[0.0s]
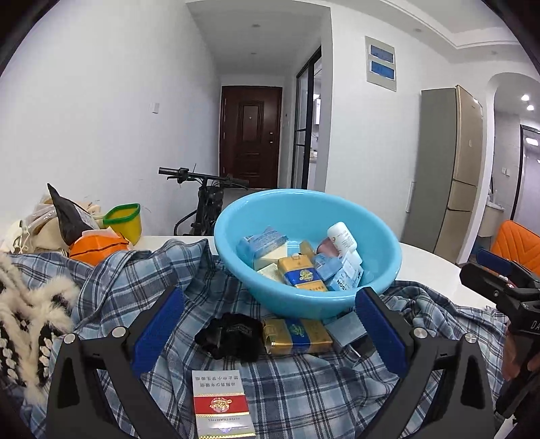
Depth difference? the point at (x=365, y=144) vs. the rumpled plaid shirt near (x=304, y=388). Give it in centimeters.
122.2 cm
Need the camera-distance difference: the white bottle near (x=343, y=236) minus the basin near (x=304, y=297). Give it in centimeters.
14.7 cm
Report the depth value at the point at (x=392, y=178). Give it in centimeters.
151.2 cm
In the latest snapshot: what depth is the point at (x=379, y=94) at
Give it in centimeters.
122.9 cm
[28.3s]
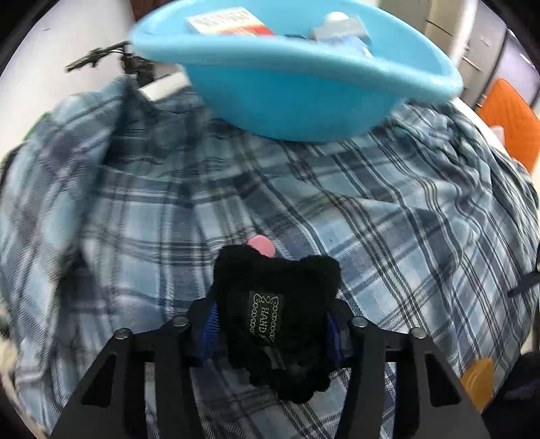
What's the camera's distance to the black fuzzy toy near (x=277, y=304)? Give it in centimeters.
8.8 cm
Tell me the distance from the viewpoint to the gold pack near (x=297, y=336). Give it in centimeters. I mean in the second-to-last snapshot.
21.8 cm
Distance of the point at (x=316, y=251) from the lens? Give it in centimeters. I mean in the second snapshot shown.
12.5 cm
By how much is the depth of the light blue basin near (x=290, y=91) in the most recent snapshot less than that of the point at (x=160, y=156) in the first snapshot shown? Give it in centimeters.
107.0 cm
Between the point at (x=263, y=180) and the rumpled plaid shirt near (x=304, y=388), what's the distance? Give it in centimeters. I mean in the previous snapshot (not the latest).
377.0 cm
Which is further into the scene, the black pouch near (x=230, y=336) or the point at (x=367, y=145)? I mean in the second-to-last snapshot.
The point at (x=367, y=145)
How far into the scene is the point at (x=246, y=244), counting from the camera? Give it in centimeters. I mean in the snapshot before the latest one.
31.0 cm
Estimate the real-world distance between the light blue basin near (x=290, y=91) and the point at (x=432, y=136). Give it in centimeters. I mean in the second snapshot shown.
20.3 cm
